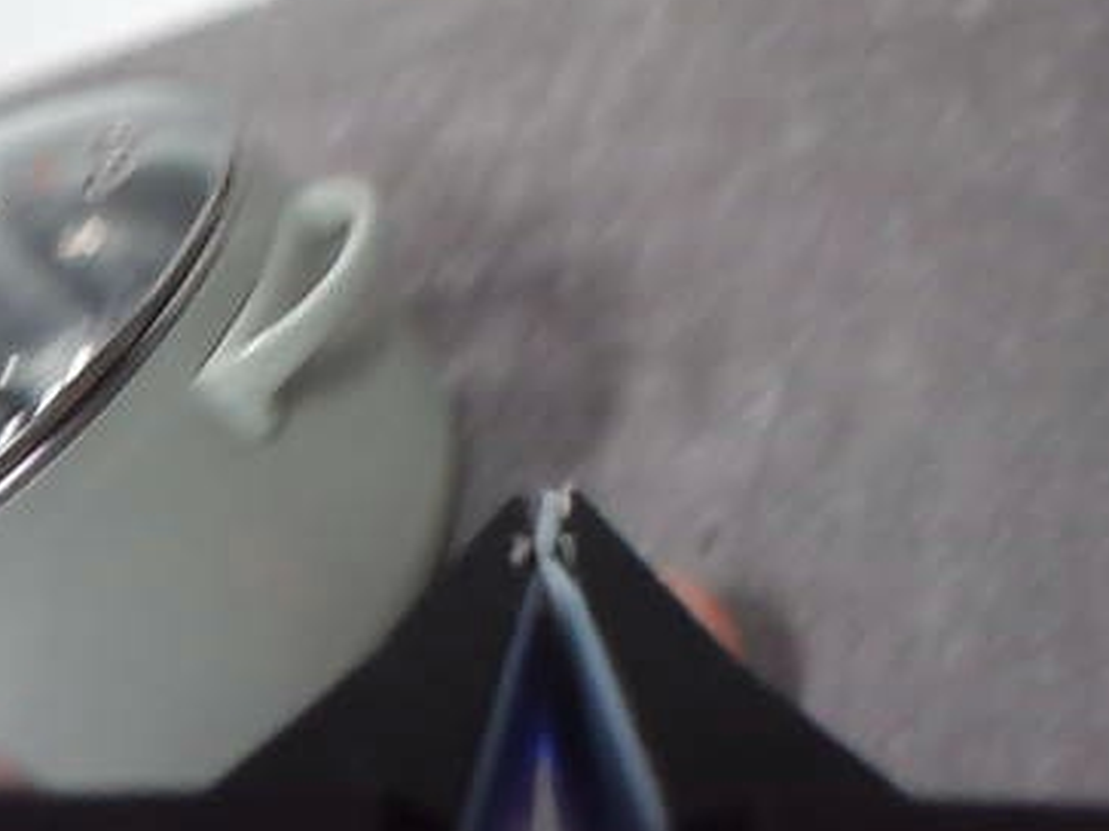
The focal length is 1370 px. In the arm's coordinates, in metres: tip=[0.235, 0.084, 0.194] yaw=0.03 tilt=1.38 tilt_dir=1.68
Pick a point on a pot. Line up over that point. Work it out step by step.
Pot: at (218, 545)
Where the gripper would land: below the image
Gap right in the image: about -0.128 m
Gap up in the image: about 0.141 m
Image right, in the arm's axes = (cos(yaw), sin(yaw)) = (cos(0.03), sin(0.03)) = (1.000, 0.030)
Image up, in the arm's axes = (-sin(yaw), cos(yaw)) = (-0.030, 1.000)
Move = gap right * image right + gap up * image up = -0.128 * (1.000, 0.030) + 0.141 * (-0.030, 1.000) = (-0.132, 0.137) m
Goal = tip + move = (0.235, 0.084) + (-0.132, 0.137) = (0.103, 0.221) m
Distance to move = sqrt((-0.132)^2 + 0.137^2) = 0.190 m
Lined up already (within 0.02 m)? 0.190 >= 0.02, so no
